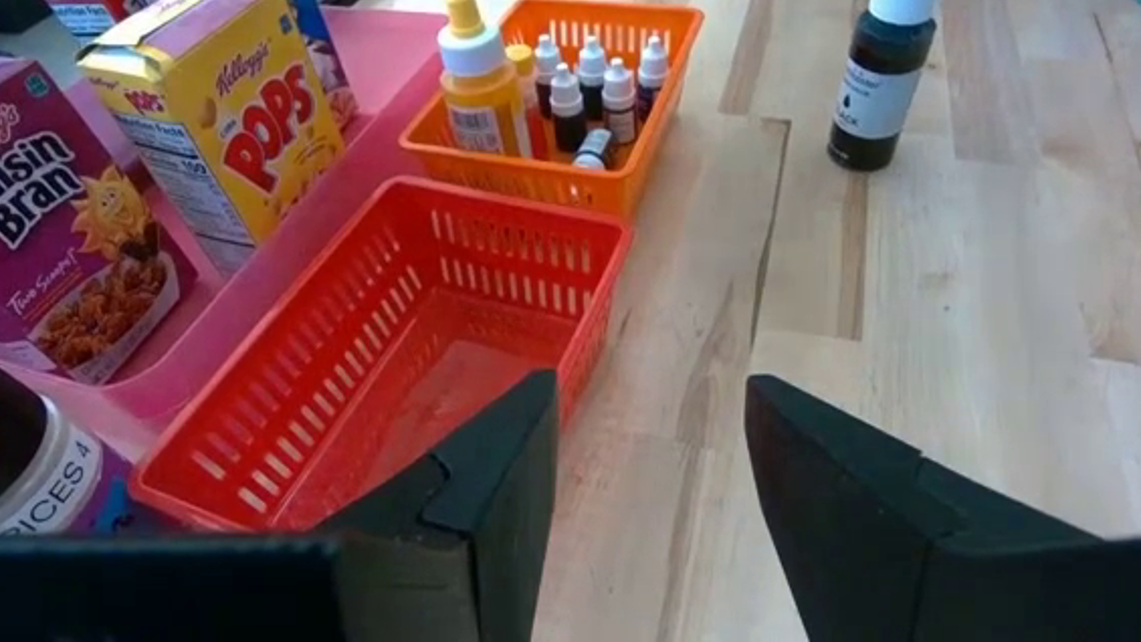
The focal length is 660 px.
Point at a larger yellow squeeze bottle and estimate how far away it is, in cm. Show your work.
Pixel: (477, 79)
Edge pixels: (443, 75), (506, 62)
Apparent size = sqrt((506 - 443)^2 + (75 - 62)^2) = 64 px
Physical size: about 2.8 cm
Distance = focal length * physical size / apparent size = 660 * 2.8 / 64 = 28.9 cm
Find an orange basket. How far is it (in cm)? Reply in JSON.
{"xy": [451, 297], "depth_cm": 30.6}
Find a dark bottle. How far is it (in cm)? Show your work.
Pixel: (895, 25)
Edge pixels: (858, 27), (928, 50)
Apparent size = sqrt((928 - 858)^2 + (50 - 27)^2) = 74 px
Physical size: about 3.4 cm
Distance = focal length * physical size / apparent size = 660 * 3.4 / 74 = 30.3 cm
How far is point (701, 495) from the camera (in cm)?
23.8
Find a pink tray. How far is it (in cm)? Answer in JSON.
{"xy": [124, 408], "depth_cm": 20.9}
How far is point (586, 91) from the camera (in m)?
0.370
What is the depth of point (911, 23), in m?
0.290
